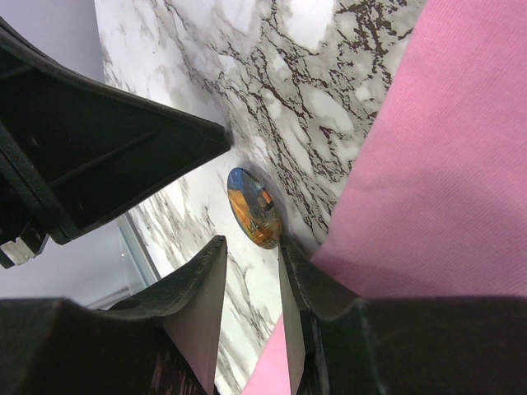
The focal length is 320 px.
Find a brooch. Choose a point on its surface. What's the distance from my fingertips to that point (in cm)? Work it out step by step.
Where the fingertips would meet: at (252, 242), depth ≈ 14.9 cm
Brooch: at (254, 206), depth ≈ 15.3 cm
Ahead = object depth − fingertip depth = 15.3 − 14.9 = 0.4 cm
Right of the fingertips ≈ 0.1 cm
Down from the fingertips ≈ -1.6 cm
Straight-line distance = √(ahead² + right² + down²) = √(0.4² + 0.1² + (-1.6)²) = 1.7 cm
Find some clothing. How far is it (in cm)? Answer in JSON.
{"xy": [445, 164], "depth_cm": 8.0}
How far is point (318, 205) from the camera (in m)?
0.127
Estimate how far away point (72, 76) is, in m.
0.120
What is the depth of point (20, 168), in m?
0.116
